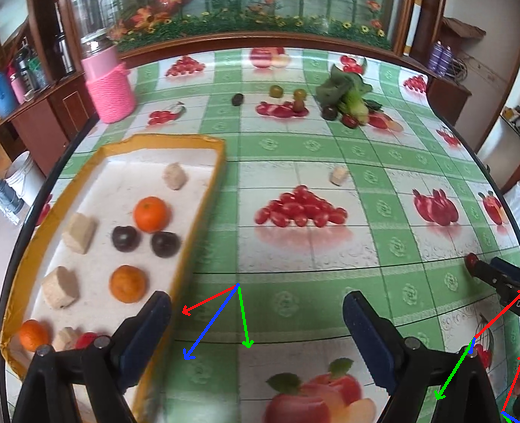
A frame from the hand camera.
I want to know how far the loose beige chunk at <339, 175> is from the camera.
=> ~9.7 inches
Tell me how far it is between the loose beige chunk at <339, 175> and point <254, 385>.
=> ~8.6 inches
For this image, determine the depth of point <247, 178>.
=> ~10.2 inches
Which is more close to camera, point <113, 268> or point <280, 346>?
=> point <280, 346>
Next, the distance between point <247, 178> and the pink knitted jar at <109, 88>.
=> ~11.9 inches
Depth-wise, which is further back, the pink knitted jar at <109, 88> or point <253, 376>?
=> the pink knitted jar at <109, 88>
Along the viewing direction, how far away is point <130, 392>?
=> ~4.7 inches
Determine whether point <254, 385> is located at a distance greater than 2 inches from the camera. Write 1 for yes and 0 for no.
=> 1
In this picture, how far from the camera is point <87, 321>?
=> ~6.0 inches
